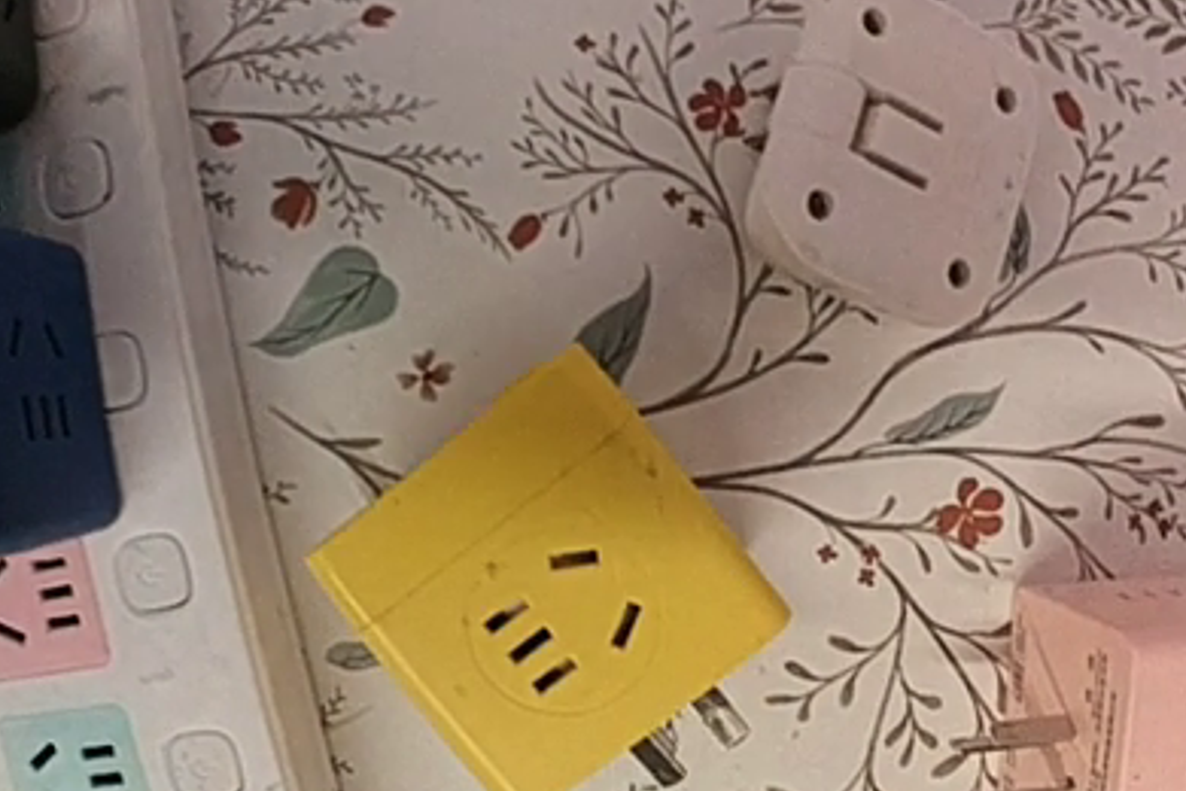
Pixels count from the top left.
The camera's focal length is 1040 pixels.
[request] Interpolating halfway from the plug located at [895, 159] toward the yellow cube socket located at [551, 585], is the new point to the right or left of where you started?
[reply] Left.
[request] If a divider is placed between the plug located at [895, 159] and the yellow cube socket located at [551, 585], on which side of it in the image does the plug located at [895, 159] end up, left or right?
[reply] Right.
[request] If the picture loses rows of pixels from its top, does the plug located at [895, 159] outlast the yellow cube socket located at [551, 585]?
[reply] No.
